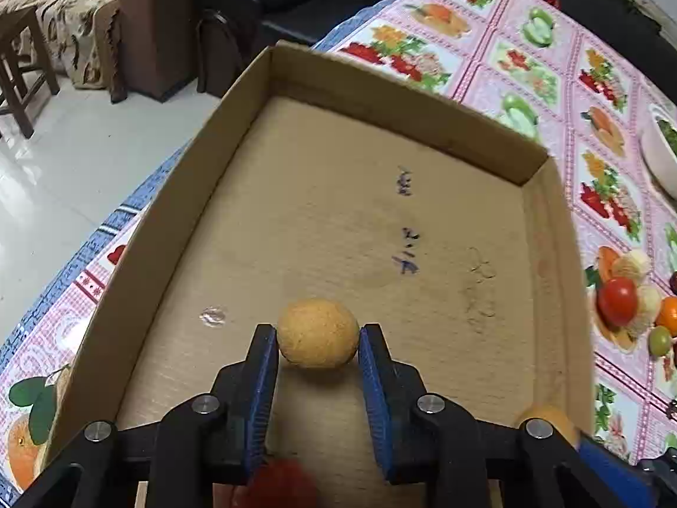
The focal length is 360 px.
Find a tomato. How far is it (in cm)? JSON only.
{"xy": [618, 300], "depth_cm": 18.0}
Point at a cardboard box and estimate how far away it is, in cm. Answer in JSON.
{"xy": [365, 220], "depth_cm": 19.0}
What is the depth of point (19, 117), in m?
1.053
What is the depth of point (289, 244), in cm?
17.4
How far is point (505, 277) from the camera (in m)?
0.191
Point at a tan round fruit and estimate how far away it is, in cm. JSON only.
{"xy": [318, 334], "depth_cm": 11.4}
